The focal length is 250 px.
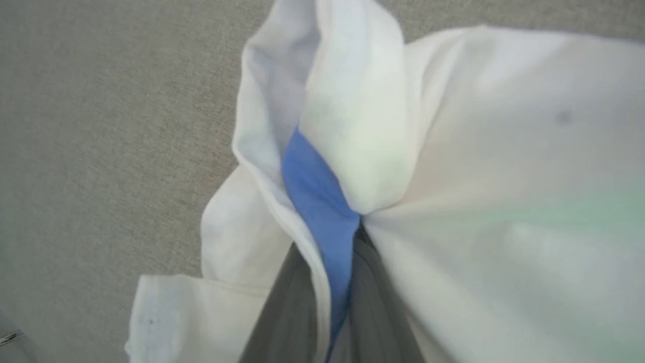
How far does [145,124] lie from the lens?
0.423 feet

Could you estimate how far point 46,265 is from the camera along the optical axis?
14.5cm

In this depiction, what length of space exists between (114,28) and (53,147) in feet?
0.27

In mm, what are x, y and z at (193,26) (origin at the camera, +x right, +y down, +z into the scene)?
(-68, -80, 127)

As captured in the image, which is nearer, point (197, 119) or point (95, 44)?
point (197, 119)

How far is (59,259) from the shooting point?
0.466 ft

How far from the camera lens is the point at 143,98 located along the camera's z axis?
0.13 metres

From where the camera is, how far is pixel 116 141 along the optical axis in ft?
0.44

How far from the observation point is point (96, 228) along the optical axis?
0.14m

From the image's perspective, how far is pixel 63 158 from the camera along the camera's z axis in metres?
0.14

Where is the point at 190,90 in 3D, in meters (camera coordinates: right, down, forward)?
(-0.065, -0.045, 0.121)

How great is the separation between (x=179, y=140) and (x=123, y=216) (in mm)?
53

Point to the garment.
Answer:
[478,152]

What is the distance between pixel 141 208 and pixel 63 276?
7.6 centimetres

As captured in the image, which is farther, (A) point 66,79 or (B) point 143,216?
(A) point 66,79

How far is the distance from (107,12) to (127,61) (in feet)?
0.14

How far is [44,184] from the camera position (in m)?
0.15

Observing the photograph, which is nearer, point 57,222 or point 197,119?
point 197,119
